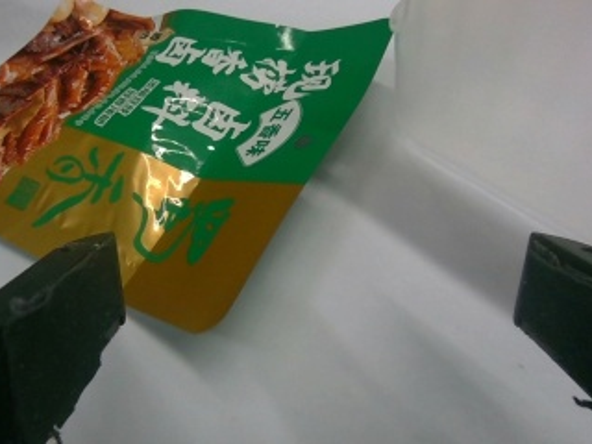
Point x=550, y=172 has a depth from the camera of 5 in.
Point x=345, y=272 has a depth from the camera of 6 in.
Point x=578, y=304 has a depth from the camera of 3 in.
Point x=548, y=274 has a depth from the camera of 3 in.
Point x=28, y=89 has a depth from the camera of 8 in.
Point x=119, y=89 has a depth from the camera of 8 in.
